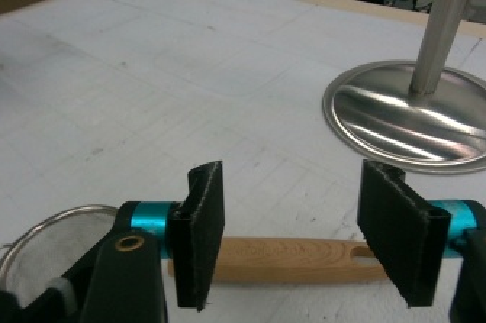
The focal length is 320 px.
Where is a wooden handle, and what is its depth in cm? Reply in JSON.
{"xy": [256, 259], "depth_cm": 15.2}
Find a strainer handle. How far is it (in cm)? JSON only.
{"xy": [2, 246], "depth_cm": 19.0}
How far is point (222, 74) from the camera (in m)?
0.310
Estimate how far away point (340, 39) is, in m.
0.340
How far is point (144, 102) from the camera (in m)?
0.288
